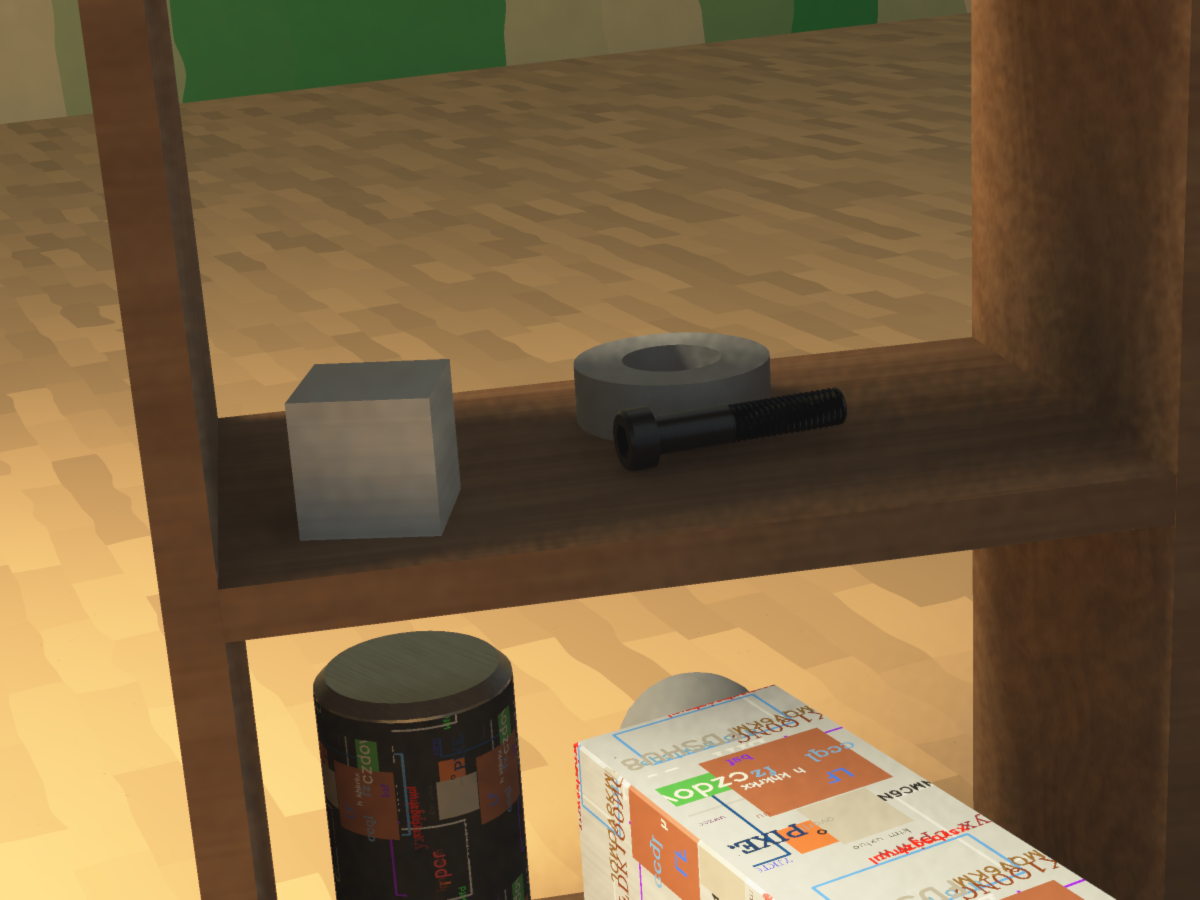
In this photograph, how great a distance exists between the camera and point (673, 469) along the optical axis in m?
0.594

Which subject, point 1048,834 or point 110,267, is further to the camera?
point 110,267

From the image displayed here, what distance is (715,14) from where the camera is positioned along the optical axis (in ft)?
11.307

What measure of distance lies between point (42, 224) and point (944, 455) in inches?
70.11

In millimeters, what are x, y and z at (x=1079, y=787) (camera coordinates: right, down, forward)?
(159, 112, 662)

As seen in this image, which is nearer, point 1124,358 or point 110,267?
point 1124,358

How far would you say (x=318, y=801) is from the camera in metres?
0.867

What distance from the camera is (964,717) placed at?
0.908 m

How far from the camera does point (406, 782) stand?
2.089 ft

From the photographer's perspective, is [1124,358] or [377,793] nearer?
[1124,358]

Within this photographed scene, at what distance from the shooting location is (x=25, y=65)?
2997 mm

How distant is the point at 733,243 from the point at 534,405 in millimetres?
1253

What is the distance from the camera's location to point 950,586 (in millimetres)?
1056

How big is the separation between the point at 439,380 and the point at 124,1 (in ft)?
0.452

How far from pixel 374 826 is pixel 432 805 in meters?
0.021

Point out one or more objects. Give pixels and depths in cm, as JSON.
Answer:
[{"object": "bolt", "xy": [721, 425], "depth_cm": 59.5}, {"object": "block", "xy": [374, 449], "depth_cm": 54.4}]

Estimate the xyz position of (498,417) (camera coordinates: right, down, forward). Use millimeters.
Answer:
(-33, -11, 655)

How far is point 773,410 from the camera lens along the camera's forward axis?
1.973 feet
